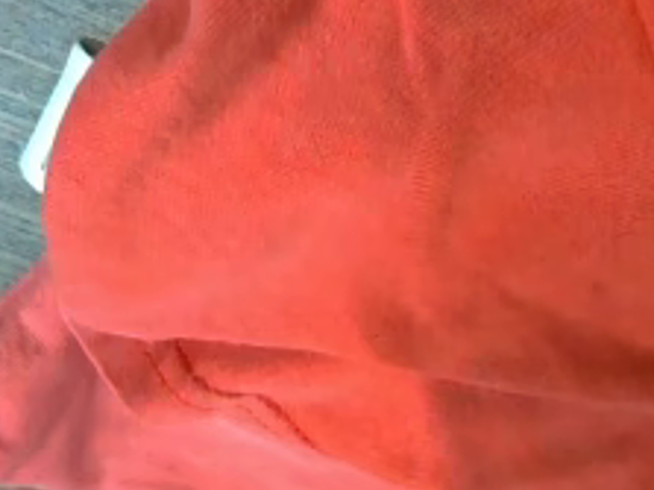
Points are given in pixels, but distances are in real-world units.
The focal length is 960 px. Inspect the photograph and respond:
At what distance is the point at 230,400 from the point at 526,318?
6.4cm

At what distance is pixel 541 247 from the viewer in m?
0.16

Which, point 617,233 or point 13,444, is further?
point 13,444

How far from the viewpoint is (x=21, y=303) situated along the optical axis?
0.693 feet

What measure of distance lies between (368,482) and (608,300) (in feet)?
0.23

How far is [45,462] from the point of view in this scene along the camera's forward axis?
0.22 meters

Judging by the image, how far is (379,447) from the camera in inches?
7.51

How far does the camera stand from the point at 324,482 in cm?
21.3

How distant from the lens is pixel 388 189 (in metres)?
0.16

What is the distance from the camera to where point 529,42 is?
0.15 meters

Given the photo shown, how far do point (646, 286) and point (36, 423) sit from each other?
13.5 centimetres

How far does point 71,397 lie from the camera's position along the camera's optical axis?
0.21m

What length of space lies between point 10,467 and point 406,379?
0.10m

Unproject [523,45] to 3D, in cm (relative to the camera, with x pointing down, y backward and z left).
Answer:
(-3.1, -14.8, -3.1)

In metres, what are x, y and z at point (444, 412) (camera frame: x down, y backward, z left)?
(0.033, -0.185, -0.023)

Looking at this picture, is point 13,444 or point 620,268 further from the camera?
point 13,444

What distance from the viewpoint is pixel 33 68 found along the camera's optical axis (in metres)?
0.18

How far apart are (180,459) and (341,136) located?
9.9 centimetres

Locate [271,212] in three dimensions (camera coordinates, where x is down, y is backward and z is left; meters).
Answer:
(-0.006, -0.166, 0.009)

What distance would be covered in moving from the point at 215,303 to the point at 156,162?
0.093 feet
